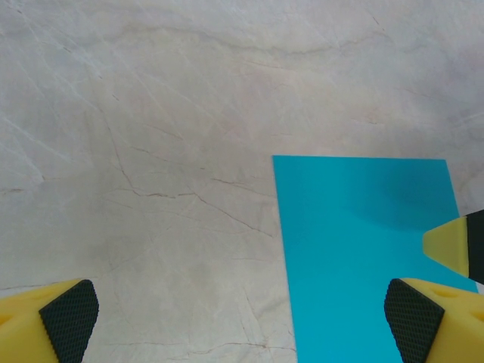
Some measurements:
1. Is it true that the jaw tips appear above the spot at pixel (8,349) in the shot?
yes
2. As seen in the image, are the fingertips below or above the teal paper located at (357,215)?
below
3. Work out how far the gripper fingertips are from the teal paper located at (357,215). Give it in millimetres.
166 millimetres
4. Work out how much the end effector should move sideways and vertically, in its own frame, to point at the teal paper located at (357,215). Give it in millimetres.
93 millimetres right and 52 millimetres down
